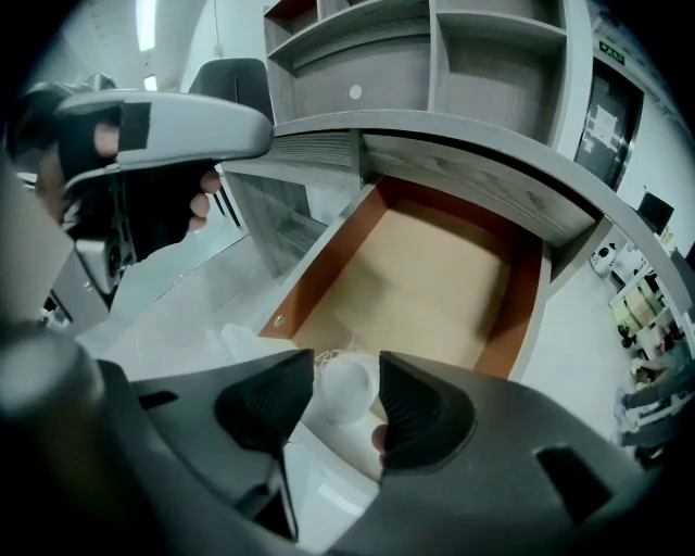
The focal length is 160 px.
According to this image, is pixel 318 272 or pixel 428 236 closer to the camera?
pixel 318 272

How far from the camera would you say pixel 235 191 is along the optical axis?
533 millimetres

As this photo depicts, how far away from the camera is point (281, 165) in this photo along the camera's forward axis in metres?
0.229

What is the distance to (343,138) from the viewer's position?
13.9cm

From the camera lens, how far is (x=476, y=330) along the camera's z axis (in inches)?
5.18

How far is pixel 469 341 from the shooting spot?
0.426ft

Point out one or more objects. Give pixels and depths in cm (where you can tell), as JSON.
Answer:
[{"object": "tabletop", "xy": [495, 135]}, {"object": "drawer", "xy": [434, 272], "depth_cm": 16.6}]

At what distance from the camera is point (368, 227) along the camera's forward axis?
0.198 m

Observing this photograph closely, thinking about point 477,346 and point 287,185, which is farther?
point 287,185

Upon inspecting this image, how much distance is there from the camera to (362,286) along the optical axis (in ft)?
0.602

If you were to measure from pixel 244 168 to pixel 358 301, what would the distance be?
1.376 ft

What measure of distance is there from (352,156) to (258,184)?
0.628 metres

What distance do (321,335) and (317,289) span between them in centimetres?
5.2

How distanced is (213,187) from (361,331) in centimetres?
17.4

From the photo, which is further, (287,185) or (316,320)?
(287,185)

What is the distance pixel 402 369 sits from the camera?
0.069m

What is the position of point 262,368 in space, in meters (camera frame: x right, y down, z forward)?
(-0.036, 0.042, 0.061)

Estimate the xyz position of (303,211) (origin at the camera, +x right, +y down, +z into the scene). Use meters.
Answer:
(-0.226, -0.336, 0.835)
